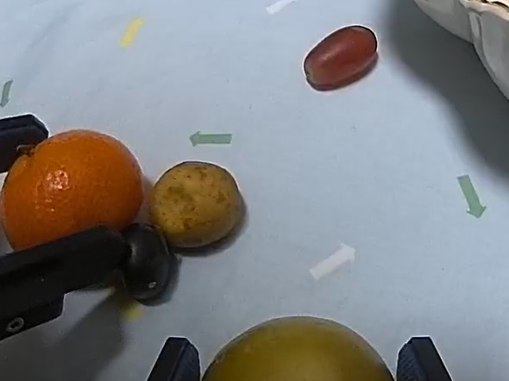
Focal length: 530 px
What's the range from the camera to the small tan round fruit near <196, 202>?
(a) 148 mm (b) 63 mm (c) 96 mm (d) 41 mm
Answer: a
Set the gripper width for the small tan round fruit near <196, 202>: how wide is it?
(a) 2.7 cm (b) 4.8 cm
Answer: a
